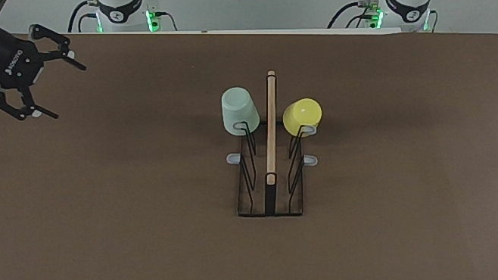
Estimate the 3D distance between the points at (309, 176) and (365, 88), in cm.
29.0
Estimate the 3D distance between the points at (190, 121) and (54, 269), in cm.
41.0
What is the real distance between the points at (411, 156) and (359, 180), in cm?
13.8
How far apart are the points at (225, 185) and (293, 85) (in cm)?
32.0
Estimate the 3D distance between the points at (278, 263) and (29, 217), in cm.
50.6
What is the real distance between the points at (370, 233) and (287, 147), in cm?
25.7
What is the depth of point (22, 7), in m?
1.908
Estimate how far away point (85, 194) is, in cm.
96.6
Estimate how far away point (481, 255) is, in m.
0.899
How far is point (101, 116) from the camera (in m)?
1.080
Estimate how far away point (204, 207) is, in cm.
95.2
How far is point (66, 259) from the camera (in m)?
0.884
